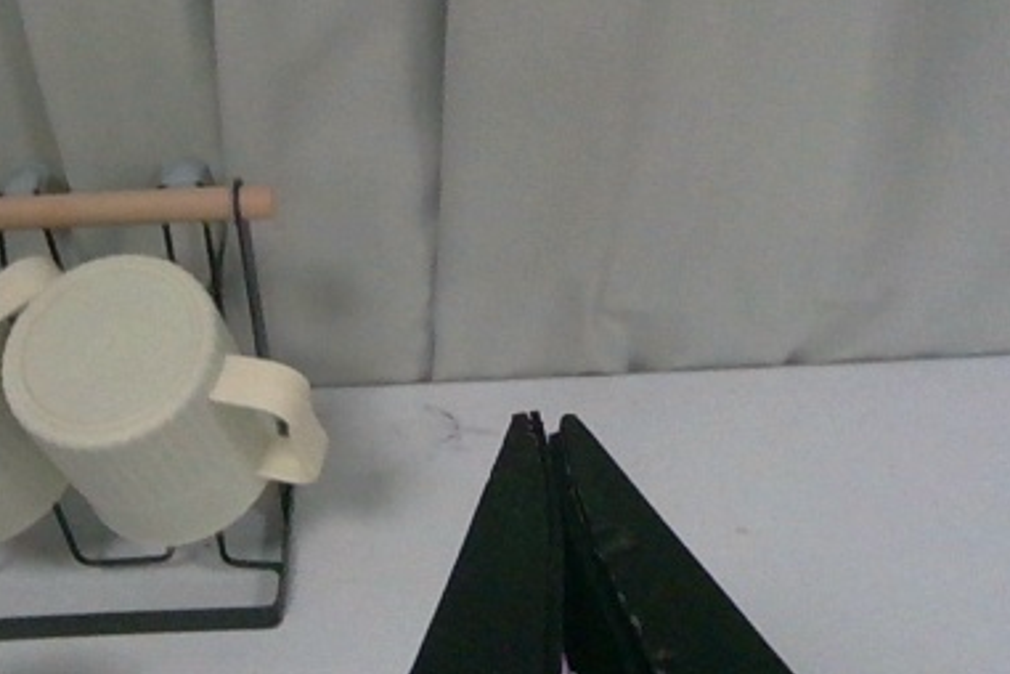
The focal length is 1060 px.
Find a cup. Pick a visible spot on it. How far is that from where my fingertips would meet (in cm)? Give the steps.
Where the fingertips would meet: pixel (500, 436), depth ≈ 10.0 cm
Cup: pixel (170, 425), depth ≈ 34.3 cm
Forward = object depth − fingertip depth = 34.3 − 10.0 = 24.3 cm
Right of the fingertips ≈ -8.8 cm
Down from the fingertips ≈ 5.1 cm
Total distance = √(forward² + right² + down²) = √(24.3² + (-8.8)² + 5.1²) = 26.3 cm
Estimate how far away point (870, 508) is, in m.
0.488
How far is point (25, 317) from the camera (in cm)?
36.5
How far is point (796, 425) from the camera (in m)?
0.536
